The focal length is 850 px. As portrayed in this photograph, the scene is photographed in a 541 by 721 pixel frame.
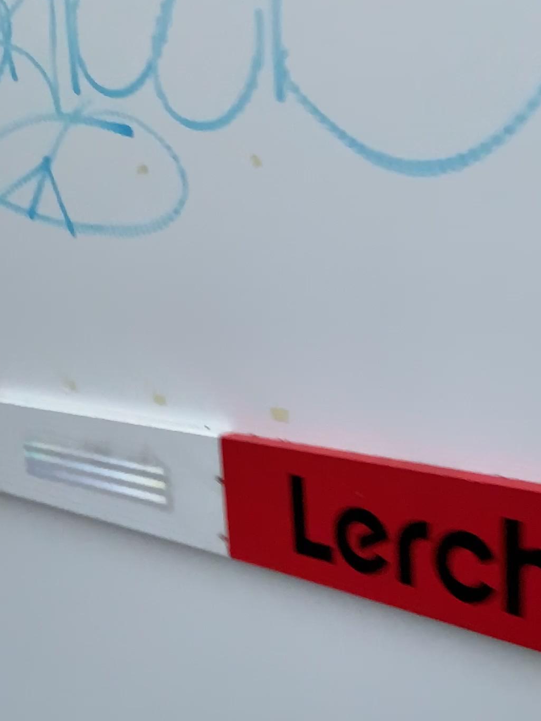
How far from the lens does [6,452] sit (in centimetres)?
125

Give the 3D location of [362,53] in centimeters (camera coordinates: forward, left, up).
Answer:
(75, -8, 27)

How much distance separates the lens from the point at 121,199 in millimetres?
1010

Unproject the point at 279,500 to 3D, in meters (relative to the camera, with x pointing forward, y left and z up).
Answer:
(0.89, -0.01, -0.15)

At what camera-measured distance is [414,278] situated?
0.76 metres

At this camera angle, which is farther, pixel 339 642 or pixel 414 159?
pixel 339 642

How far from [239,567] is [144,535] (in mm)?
170

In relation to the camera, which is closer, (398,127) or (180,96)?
(398,127)

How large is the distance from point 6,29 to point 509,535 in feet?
2.91

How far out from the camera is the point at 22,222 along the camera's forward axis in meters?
1.16

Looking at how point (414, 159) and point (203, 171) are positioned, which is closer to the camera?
point (414, 159)

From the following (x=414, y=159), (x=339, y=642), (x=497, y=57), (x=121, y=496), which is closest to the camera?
(x=497, y=57)

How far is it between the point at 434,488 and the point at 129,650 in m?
0.60

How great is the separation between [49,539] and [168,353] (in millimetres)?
424

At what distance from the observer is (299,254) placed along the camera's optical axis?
841 millimetres

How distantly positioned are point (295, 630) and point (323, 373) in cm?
30

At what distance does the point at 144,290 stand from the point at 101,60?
0.27 metres

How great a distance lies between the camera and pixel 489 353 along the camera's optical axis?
721mm

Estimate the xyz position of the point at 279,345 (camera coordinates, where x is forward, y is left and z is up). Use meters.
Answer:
(0.88, -0.01, 0.02)

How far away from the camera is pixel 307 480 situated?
34.0 inches

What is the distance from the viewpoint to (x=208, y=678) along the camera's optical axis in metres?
1.06

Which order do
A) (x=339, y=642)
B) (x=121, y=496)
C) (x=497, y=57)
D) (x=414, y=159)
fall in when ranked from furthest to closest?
(x=121, y=496) > (x=339, y=642) > (x=414, y=159) > (x=497, y=57)

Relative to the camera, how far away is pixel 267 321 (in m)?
0.89
